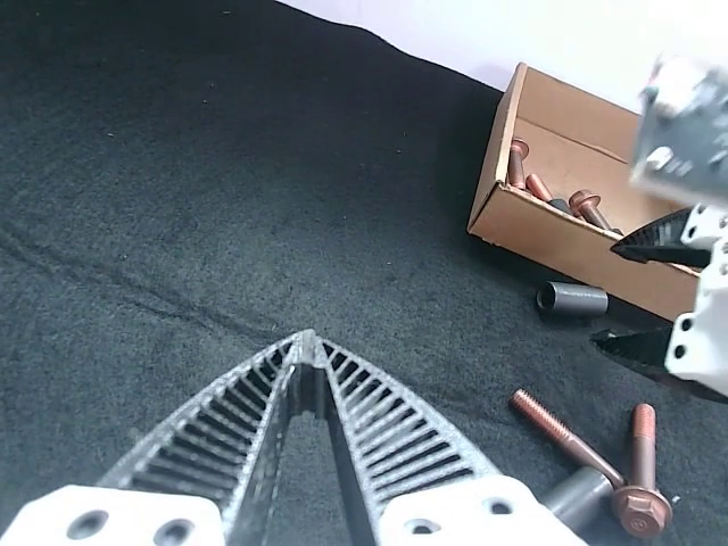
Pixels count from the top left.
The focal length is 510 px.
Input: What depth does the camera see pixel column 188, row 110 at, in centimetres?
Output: 41.5 centimetres
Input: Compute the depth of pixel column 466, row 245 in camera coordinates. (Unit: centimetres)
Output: 37.7 centimetres
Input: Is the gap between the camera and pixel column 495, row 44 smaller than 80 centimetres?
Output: yes
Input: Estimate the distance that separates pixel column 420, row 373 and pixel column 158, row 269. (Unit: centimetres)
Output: 16.1 centimetres
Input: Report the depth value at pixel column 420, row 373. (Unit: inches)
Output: 11.5 inches
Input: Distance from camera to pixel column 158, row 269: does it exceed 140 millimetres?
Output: yes
